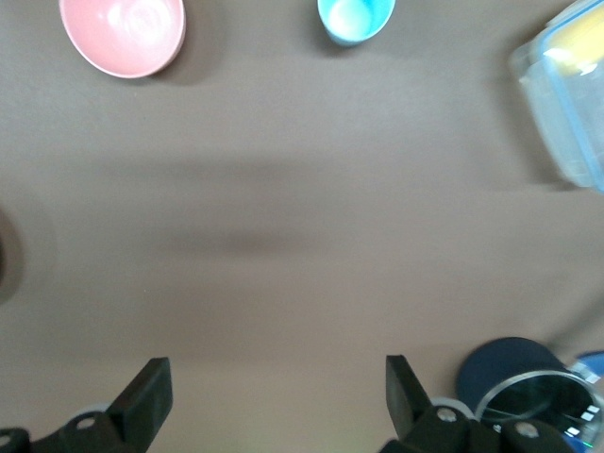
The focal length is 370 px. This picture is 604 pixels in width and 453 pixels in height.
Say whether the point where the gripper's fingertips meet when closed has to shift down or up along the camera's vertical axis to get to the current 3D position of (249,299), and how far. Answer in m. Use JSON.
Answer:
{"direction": "down", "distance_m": 0.047}

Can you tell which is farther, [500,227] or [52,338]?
[52,338]

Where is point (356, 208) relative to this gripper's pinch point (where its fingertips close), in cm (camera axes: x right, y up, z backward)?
(8.2, 8.7, -33.6)

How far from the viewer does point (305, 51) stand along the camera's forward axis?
45.0cm

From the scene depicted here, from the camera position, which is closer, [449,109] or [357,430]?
[449,109]

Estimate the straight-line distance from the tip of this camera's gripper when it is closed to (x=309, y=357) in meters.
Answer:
0.430

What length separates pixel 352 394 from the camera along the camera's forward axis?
0.585 metres

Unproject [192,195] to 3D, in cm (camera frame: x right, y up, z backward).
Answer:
(-15.6, 4.5, -50.6)

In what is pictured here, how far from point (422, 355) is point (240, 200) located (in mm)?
361

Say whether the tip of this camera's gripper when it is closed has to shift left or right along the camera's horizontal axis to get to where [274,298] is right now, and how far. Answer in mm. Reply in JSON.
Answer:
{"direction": "left", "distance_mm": 34}

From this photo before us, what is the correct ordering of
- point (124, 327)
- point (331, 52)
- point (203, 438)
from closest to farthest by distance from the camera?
point (331, 52) → point (124, 327) → point (203, 438)

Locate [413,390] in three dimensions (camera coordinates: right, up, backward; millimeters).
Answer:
(36, -53, -119)

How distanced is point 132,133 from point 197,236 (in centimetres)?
16.3

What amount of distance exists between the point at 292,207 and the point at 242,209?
0.070 m

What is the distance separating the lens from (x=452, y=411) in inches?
4.09

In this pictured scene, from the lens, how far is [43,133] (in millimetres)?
491

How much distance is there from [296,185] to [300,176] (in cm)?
1.4

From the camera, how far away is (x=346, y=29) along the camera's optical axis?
17.22 inches

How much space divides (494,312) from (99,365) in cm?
62.5

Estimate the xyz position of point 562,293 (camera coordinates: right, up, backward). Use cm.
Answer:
(37.1, -9.4, -52.2)

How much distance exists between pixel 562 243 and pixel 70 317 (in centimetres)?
73.8

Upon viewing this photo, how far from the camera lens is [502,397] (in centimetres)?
52.6

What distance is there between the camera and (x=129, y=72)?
1.446 feet

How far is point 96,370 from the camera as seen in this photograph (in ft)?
1.949

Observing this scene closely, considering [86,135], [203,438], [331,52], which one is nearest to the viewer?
[331,52]

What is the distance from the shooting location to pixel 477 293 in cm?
52.8
